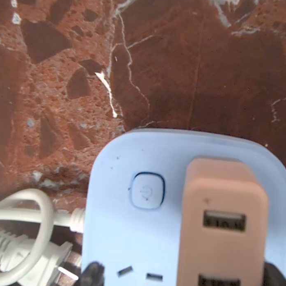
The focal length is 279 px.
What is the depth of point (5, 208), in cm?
15.7
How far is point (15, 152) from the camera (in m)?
0.17
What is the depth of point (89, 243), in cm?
13.5
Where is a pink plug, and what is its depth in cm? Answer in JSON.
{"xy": [221, 239], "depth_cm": 8.2}
